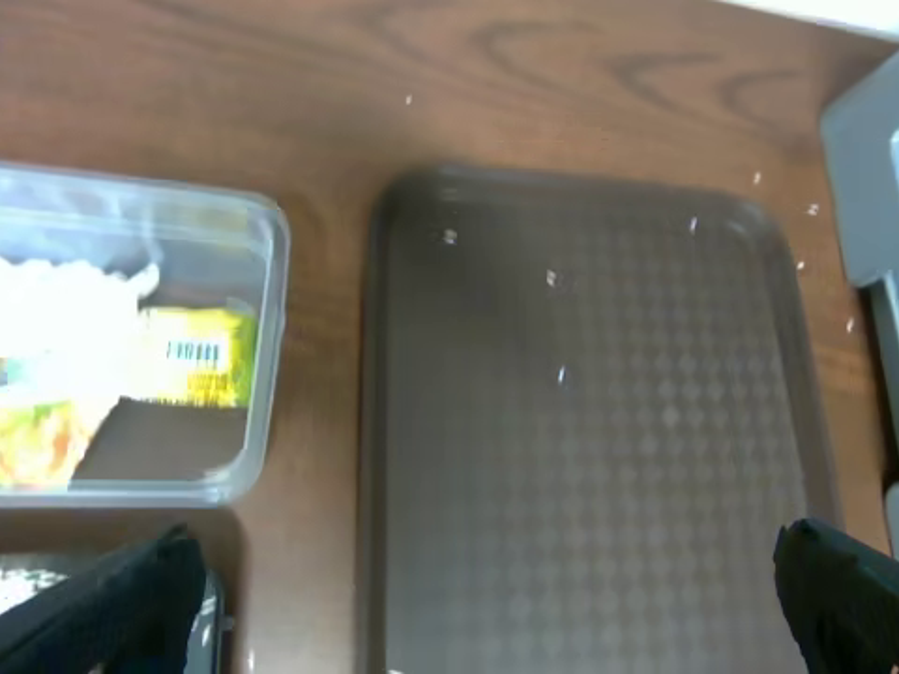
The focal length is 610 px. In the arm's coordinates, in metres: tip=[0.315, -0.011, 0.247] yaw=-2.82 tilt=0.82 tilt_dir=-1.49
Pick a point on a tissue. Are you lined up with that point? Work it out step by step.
Tissue: at (49, 298)
Where the gripper would land if lowered straight down: (372, 548)
Gap right in the picture: about -0.176 m
Gap up in the picture: about 0.120 m
Picture right, in the arm's axes = (cos(yaw), sin(yaw)) = (cos(-2.82), sin(-2.82)) = (-0.949, -0.316)
Picture up, in the arm's axes = (-sin(yaw), cos(yaw)) = (0.316, -0.949)
Move = gap right * picture right + gap up * picture up = -0.176 * (-0.949, -0.316) + 0.120 * (0.316, -0.949) = (0.205, -0.058) m
Goal = tip + move = (0.315, -0.011) + (0.205, -0.058) = (0.520, -0.069) m
Distance to move = sqrt(0.205^2 + (-0.058)^2) = 0.213 m
Lined up (within 0.02 m)? 0.213 >= 0.02, so no
